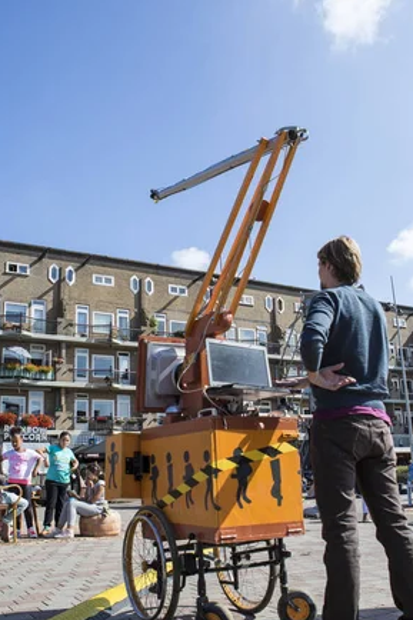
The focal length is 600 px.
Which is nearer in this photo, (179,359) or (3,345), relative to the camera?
(179,359)

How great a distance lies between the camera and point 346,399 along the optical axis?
322 centimetres

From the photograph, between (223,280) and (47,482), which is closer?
(223,280)

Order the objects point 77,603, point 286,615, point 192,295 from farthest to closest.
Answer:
point 192,295 > point 77,603 > point 286,615

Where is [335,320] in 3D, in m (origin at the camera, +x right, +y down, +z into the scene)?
(0.71, 0.06, 3.36)

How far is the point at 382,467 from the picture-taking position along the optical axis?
3275mm

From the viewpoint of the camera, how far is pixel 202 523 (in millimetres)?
3476

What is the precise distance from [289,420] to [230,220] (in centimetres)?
209

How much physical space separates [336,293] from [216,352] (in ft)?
4.04

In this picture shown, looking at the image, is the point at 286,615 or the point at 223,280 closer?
the point at 286,615

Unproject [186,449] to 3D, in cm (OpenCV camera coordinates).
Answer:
(-13, 87, 371)

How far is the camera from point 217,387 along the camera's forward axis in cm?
403

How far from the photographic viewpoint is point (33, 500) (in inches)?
421

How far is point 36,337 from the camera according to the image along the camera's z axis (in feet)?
126

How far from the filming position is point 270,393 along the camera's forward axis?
12.8ft

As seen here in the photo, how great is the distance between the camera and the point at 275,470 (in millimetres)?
3676

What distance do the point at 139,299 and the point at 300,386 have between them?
131 feet

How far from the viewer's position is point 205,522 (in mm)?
3444

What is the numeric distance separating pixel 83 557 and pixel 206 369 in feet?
14.4

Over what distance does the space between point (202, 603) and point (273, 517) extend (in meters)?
0.65

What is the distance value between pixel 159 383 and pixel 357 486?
6.12ft

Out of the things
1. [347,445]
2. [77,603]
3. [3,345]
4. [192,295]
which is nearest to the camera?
[347,445]

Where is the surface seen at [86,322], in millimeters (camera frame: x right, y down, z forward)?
(-8298, 852, 41146)
